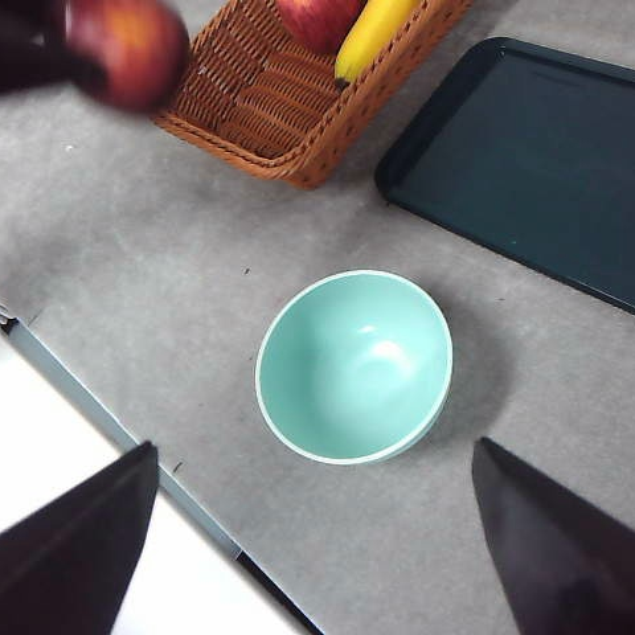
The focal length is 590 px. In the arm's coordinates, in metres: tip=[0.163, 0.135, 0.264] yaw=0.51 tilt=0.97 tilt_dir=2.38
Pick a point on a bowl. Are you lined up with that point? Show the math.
Bowl: at (352, 376)
Going straight down, the gripper lands at: (493, 590)
Error right in the picture ≈ -0.070 m
Error up in the picture ≈ 0.132 m
Picture right, in the arm's axes = (cos(yaw), sin(yaw)) = (cos(0.51), sin(0.51)) = (0.873, 0.488)
Picture up, in the arm's axes = (-sin(yaw), cos(yaw)) = (-0.488, 0.873)
Move = error right × picture right + error up × picture up = -0.070 × (0.873, 0.488) + 0.132 × (-0.488, 0.873) = (-0.126, 0.081) m
Goal = tip + move = (0.163, 0.135) + (-0.126, 0.081) = (0.037, 0.216) m
Distance to move = √((-0.126)² + 0.081²) = 0.150 m
Lined up (within 0.02 m)? 0.150 ≥ 0.02, so no
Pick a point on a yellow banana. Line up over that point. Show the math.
Yellow banana: at (349, 60)
Going straight down, the gripper lands at: (493, 590)
Error right in the picture ≈ -0.044 m
Error up in the picture ≈ 0.368 m
Picture right, in the arm's axes = (cos(yaw), sin(yaw)) = (cos(0.51), sin(0.51)) = (0.873, 0.488)
Picture up, in the arm's axes = (-sin(yaw), cos(yaw)) = (-0.488, 0.873)
Move = error right × picture right + error up × picture up = -0.044 × (0.873, 0.488) + 0.368 × (-0.488, 0.873) = (-0.218, 0.300) m
Goal = tip + move = (0.163, 0.135) + (-0.218, 0.300) = (-0.055, 0.435) m
Distance to move = √((-0.218)² + 0.300²) = 0.371 m
Lined up before the move (within 0.02 m)? 0.371 ≥ 0.02, so no
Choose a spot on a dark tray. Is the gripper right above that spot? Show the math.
Dark tray: at (582, 166)
Going straight down, the gripper lands at: (493, 590)
Error right in the picture ≈ 0.097 m
Error up in the picture ≈ 0.256 m
Picture right, in the arm's axes = (cos(yaw), sin(yaw)) = (cos(0.51), sin(0.51)) = (0.873, 0.488)
Picture up, in the arm's axes = (-sin(yaw), cos(yaw)) = (-0.488, 0.873)
Move = error right × picture right + error up × picture up = 0.097 × (0.873, 0.488) + 0.256 × (-0.488, 0.873) = (-0.040, 0.271) m
Goal = tip + move = (0.163, 0.135) + (-0.040, 0.271) = (0.123, 0.406) m
Distance to move = √((-0.040)² + 0.271²) = 0.274 m
Lined up (within 0.02 m)? 0.274 ≥ 0.02, so no
